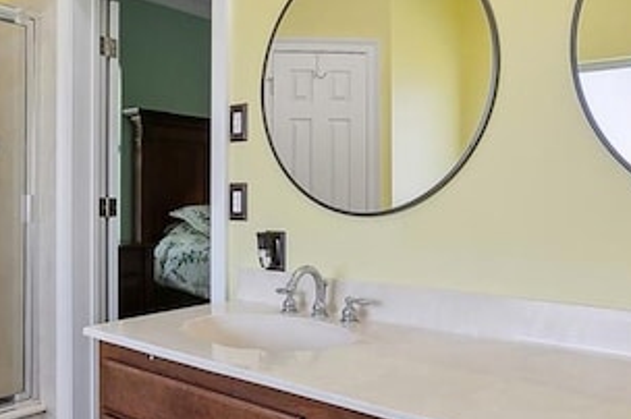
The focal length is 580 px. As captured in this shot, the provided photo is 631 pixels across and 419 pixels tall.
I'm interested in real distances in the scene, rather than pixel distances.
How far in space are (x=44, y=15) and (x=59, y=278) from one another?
47.8 inches

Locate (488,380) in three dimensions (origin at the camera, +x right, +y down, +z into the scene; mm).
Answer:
(302, 300, 1033)

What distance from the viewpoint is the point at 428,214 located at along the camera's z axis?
4.87 ft

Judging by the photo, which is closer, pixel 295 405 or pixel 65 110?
pixel 295 405

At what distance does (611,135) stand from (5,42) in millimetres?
2689

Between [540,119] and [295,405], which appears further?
[540,119]

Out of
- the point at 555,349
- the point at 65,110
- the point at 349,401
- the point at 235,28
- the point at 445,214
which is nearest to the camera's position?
the point at 349,401

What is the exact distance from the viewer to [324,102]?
171 cm

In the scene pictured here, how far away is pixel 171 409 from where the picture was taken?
126cm

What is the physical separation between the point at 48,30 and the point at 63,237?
37.6 inches

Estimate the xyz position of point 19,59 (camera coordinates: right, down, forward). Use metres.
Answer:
(-1.42, -0.72, 2.73)

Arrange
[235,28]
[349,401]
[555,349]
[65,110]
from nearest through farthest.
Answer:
[349,401], [555,349], [235,28], [65,110]

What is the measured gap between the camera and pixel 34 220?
272cm

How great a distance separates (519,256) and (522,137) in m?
0.27

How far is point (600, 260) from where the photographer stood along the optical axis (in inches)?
48.8

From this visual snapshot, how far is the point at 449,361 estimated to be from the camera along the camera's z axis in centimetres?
115

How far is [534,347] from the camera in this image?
125 cm

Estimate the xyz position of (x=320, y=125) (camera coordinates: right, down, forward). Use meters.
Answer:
(0.01, -0.25, 1.71)

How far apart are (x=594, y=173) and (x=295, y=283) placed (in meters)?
0.81

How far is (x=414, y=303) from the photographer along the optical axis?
148cm

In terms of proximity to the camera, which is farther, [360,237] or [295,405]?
[360,237]

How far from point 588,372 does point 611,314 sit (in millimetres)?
188

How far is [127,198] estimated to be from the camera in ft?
11.9
